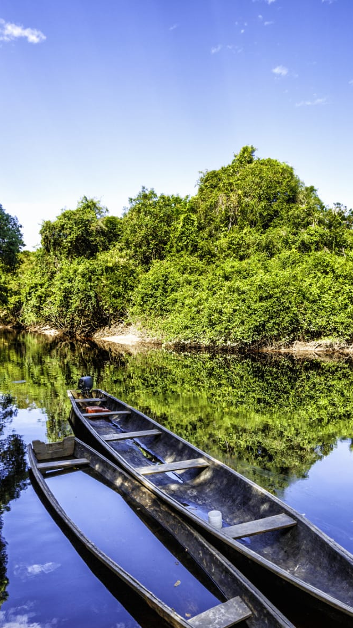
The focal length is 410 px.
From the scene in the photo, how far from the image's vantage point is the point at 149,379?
15.0 metres

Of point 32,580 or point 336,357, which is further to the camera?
point 336,357

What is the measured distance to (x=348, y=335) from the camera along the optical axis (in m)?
20.5

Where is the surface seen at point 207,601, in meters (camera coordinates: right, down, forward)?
(0.28, 2.63, 3.41)

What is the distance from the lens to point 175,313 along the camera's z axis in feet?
88.2

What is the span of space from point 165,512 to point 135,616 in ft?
4.02

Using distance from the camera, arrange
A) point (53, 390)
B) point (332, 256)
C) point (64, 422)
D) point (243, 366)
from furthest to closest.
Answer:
point (332, 256), point (243, 366), point (53, 390), point (64, 422)

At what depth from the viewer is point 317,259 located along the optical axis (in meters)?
24.1

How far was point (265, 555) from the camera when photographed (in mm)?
3650

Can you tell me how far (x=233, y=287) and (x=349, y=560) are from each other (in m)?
20.9

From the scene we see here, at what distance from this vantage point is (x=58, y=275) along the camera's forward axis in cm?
3281

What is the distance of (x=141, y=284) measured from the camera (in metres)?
29.1

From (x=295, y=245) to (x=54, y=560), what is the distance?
96.0ft

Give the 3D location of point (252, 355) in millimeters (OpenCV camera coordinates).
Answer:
(4298, 2406, 22377)

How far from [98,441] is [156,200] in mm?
33416

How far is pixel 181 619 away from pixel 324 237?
32206 millimetres

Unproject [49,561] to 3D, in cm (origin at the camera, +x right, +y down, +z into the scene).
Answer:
(-137, 267, 417)

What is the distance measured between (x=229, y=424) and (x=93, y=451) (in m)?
3.47

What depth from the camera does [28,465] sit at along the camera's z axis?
6724mm

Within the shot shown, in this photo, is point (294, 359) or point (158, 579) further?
point (294, 359)

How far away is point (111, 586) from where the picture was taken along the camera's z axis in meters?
3.69

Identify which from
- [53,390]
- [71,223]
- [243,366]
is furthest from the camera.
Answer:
[71,223]

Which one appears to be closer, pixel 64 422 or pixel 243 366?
pixel 64 422
